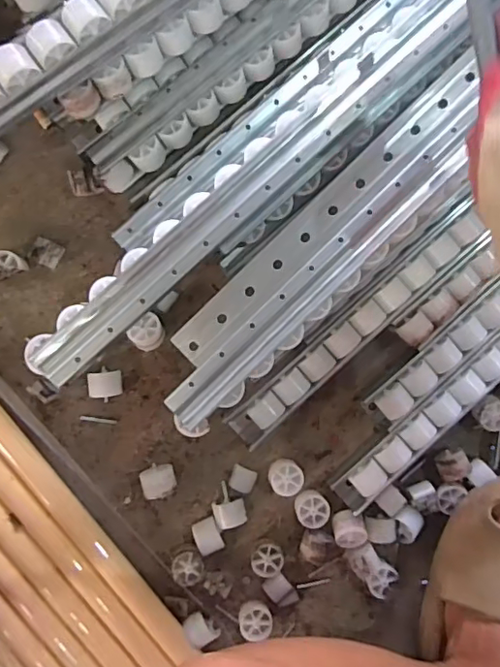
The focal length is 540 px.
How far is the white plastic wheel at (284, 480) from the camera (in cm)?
57.9
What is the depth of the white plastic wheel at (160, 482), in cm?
56.7
